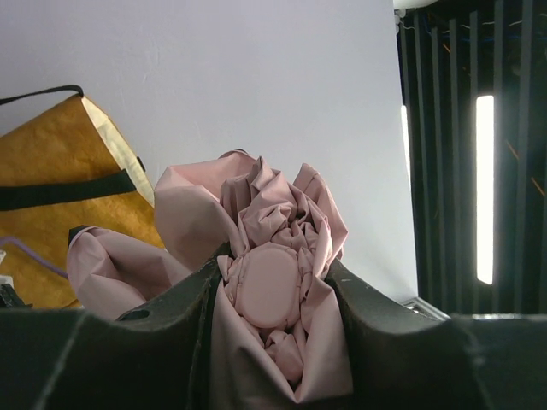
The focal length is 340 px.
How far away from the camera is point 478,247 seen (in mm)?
2138

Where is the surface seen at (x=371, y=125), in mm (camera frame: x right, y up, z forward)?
(248, 216, 894)

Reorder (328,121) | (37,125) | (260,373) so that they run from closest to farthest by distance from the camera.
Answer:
1. (260,373)
2. (37,125)
3. (328,121)

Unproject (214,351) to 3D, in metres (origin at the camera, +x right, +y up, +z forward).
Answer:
(-0.017, -0.039, 0.090)

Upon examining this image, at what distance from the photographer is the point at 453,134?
2.178 m

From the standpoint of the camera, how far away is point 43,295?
438 millimetres

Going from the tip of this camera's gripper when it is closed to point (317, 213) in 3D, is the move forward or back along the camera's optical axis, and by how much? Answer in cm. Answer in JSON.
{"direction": "back", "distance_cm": 2.8}

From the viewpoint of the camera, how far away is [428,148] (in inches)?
94.76

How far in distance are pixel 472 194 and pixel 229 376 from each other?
95.50 inches

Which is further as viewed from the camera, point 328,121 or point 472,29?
point 472,29

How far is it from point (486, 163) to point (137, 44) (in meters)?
1.972

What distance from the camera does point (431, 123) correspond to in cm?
236.8

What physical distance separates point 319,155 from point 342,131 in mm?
89

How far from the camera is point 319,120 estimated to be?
0.850 metres

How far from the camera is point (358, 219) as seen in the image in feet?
3.080

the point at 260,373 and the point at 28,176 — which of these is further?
the point at 28,176

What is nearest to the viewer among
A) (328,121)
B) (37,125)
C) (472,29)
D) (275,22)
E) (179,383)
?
(179,383)

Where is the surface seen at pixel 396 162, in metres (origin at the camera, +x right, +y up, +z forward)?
(0.330, 0.122, 0.939)

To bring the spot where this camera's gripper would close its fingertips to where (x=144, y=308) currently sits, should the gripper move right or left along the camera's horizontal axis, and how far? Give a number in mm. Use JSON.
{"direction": "left", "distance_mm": 29}

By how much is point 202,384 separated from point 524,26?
7.091ft

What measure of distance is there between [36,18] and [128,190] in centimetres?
48.5

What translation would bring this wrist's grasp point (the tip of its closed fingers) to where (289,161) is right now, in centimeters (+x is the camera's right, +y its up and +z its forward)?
(2.9, 13.3, 69.7)

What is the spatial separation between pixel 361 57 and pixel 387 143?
236mm

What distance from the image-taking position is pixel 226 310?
92 millimetres

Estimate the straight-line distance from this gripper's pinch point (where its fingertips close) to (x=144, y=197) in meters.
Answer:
0.355

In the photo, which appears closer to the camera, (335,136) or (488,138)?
(335,136)

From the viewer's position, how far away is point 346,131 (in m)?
0.877
